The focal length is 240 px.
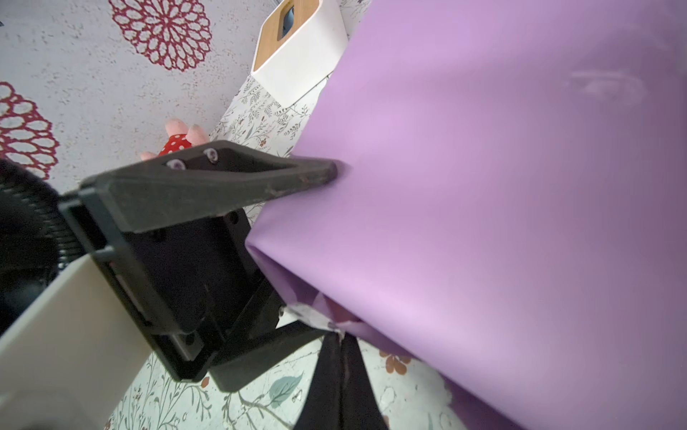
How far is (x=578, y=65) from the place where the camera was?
67 millimetres

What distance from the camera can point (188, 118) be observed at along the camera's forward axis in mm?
567

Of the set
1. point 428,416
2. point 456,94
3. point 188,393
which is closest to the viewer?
point 456,94

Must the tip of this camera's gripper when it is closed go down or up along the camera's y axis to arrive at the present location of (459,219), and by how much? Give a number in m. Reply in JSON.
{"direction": "up", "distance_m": 0.048}

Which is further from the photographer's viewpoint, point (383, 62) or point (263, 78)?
point (263, 78)

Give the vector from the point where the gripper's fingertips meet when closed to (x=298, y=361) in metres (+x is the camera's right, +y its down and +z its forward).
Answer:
(-0.030, 0.046, 0.070)

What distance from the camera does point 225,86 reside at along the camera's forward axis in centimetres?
59.9

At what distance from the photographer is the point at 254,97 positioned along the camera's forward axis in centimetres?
46.5

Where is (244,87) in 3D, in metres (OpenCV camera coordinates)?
(-0.212, -0.253, 0.532)

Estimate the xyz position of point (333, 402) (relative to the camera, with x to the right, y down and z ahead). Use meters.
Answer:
(-0.002, 0.047, 0.063)

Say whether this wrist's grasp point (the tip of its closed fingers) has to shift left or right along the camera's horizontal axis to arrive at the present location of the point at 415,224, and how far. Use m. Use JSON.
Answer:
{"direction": "right", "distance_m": 0.022}

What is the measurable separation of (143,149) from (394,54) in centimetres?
62.4

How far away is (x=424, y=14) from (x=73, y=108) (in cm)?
64.5

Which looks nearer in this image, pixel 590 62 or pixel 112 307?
pixel 590 62

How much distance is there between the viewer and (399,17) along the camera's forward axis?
0.125 metres

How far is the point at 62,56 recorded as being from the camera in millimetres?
426

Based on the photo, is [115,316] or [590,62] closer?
[590,62]

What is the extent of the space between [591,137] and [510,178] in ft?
0.063

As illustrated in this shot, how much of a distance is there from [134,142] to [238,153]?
0.571 m

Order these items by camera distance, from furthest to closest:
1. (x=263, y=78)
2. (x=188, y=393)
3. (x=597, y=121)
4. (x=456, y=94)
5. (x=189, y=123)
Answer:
(x=189, y=123) → (x=263, y=78) → (x=188, y=393) → (x=456, y=94) → (x=597, y=121)

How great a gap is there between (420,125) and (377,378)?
0.407 ft

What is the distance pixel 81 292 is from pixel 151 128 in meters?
0.576

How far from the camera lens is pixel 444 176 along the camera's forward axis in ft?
0.246

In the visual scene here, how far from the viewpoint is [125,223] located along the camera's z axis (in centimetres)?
9.0

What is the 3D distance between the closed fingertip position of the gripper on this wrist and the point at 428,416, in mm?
59

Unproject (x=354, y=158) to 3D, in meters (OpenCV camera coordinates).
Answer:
(0.006, -0.020, 0.102)

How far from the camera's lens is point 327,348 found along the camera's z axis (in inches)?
3.26
